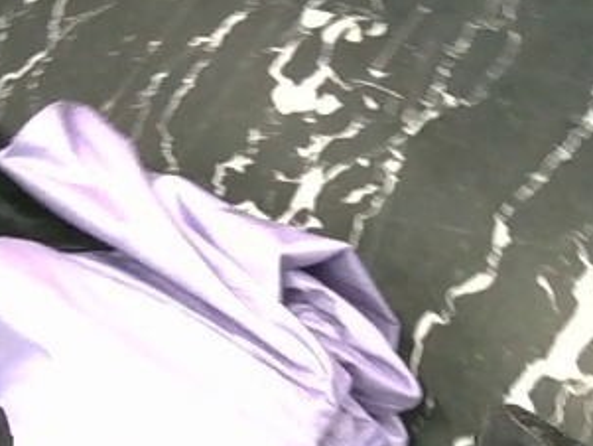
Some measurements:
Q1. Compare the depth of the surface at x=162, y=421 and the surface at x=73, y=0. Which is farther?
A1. It's the surface at x=73, y=0.

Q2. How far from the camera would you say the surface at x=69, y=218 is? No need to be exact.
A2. It's 237 mm away.

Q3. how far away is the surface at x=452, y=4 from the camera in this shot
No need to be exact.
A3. It's 297 mm away.

